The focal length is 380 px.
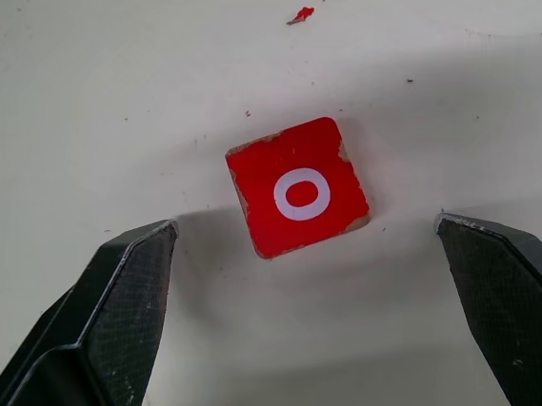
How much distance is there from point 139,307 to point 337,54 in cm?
8.9

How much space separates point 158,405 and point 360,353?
54mm

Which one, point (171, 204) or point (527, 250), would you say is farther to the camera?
point (171, 204)

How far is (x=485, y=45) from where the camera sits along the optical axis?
0.360 feet

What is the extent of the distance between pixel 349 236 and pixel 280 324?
30 millimetres

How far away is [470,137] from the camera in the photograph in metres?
0.105

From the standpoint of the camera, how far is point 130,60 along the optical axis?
4.65 inches

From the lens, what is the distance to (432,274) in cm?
9.7

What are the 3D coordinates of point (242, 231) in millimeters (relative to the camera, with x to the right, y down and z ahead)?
(-8, 8, 104)

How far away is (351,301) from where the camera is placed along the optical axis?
3.86 inches

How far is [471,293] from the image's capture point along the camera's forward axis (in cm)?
8.2

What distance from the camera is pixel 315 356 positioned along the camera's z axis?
9.7cm

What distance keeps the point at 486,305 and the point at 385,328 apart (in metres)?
0.027

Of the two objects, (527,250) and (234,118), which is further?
(234,118)

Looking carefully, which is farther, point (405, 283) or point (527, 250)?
point (405, 283)

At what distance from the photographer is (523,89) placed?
0.106m

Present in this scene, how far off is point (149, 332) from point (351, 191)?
0.194 feet

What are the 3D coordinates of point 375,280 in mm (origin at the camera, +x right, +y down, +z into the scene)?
(28, 21, 98)

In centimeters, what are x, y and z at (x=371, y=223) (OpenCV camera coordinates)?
(2.7, 0.6, 10.1)

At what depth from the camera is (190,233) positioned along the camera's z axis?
0.106m

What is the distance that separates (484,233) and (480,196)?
2.7 centimetres
